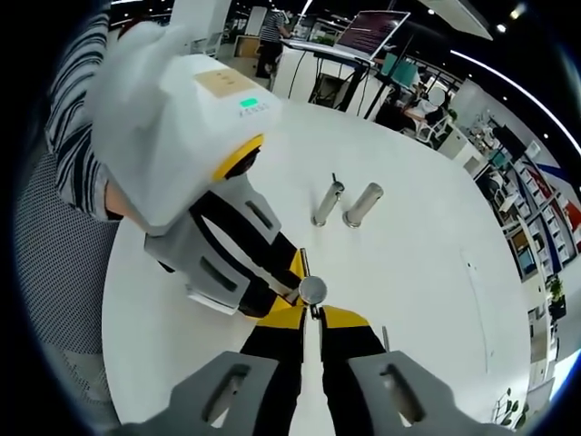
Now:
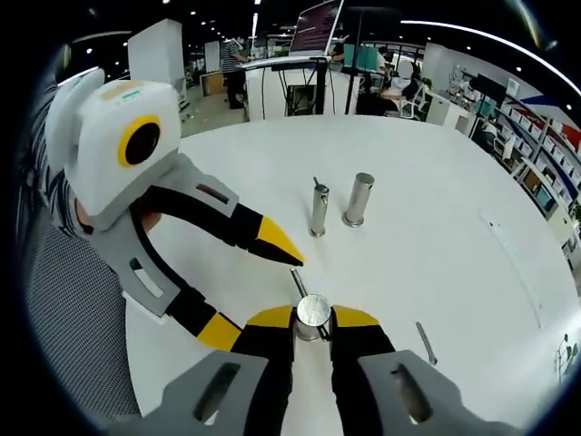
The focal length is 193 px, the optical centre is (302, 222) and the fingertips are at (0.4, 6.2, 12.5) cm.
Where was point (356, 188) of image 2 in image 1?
[365, 194]
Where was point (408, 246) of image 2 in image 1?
[394, 259]
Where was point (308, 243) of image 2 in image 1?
[308, 230]
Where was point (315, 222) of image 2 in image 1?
[320, 212]
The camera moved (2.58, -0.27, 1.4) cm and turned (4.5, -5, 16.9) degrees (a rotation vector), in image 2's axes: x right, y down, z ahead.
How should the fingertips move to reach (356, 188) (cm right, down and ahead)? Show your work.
Match in image 1: (365, 194)
Lens distortion: too large to triangulate
Estimated depth ≈ 19.2 cm
Right of the camera ≈ 5.6 cm
Down from the camera ≈ -3.5 cm
Offset = (right, down, depth) − fingertips = (5.6, -3.5, 19.2) − (0.4, 6.2, 12.5) = (5.2, -9.7, 6.7) cm
If I closed now, would that point be between the fingertips? no
